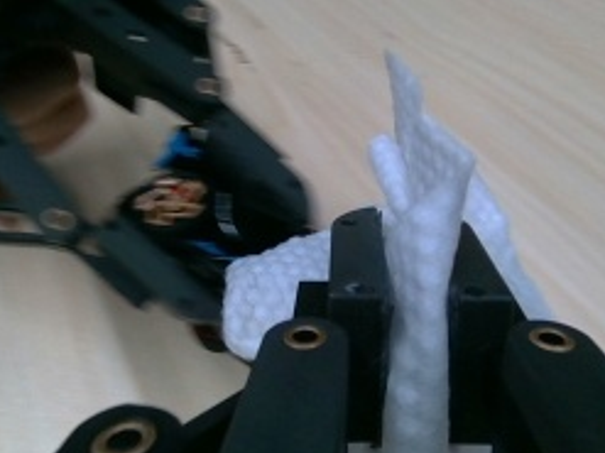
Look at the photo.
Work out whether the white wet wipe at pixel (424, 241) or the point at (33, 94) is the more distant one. The point at (33, 94).
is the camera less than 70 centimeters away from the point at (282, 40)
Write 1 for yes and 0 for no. 1
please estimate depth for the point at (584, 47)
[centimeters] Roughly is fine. 28 centimeters.
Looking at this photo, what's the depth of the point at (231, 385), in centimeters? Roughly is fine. 17 centimeters.
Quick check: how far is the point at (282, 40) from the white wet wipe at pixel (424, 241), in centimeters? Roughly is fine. 25 centimeters.
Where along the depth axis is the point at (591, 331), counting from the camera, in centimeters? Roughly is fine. 17 centimeters.
